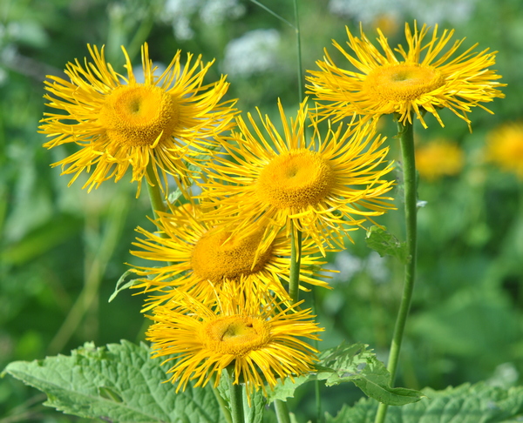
viewer distance to the green leaf at 350,372: 364 mm.
Distance (the green leaf at 350,372, the green stem at 295,264): 45 mm.
measured depth of the yellow daisy-like flower at 213,258: 387 mm.
the orange-yellow flower center at 139,115 depth: 395 mm.
the flower center disc at 227,255 depth (from camera): 387 mm.
the surface at 186,259 ↔ the orange-yellow flower center at 139,115 distance: 61 mm.
depth to the green stem at 295,264: 365 mm.
the surface at 415,105 depth: 382 mm.
